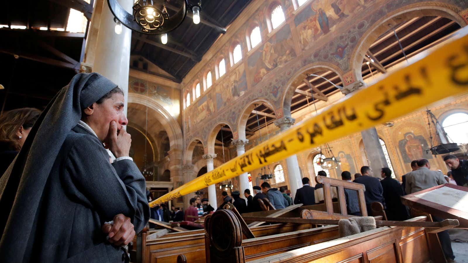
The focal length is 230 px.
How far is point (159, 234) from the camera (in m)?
3.735
